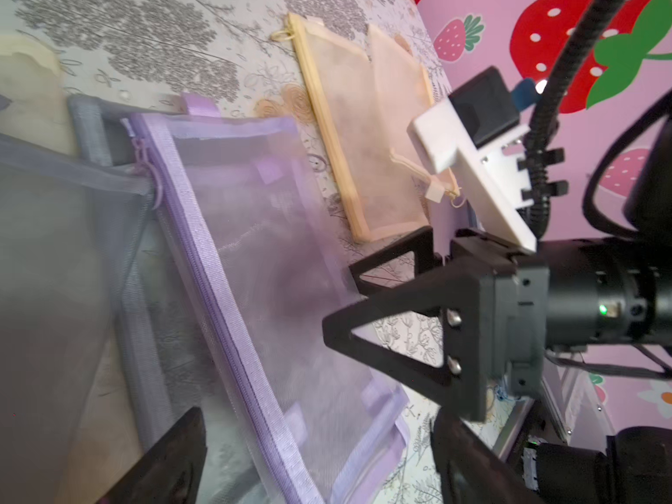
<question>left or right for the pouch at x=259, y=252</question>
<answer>left</answer>
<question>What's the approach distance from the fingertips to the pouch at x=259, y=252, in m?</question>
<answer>0.112 m</answer>
